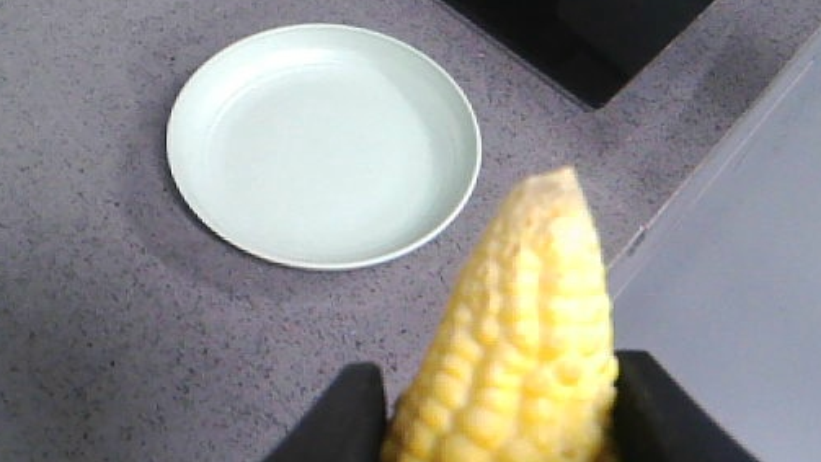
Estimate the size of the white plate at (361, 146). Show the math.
Actual span ≈ 19.6 cm
Edge pixels: (167, 146), (480, 146)
Apparent span = 480 − 167 = 313 px
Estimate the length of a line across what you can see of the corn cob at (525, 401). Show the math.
Actual span ≈ 2.9 cm
Edge pixels: (399, 401), (612, 401)
Apparent span = 612 − 399 = 213 px
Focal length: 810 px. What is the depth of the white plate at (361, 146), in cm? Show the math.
Distance = focal length × actual span ÷ apparent span = 810 × 19.6 ÷ 313 = 50.7 cm
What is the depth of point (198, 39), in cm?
58.4
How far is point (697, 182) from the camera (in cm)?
61.1
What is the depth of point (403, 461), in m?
0.104
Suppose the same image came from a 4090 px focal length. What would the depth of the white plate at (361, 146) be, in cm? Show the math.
Distance = focal length × actual span ÷ apparent span = 4090 × 19.6 ÷ 313 = 256.1 cm
